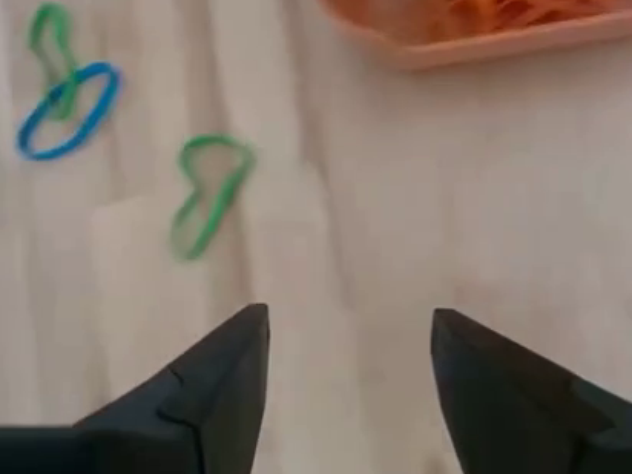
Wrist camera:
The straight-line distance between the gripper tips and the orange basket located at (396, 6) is 18.4 cm.
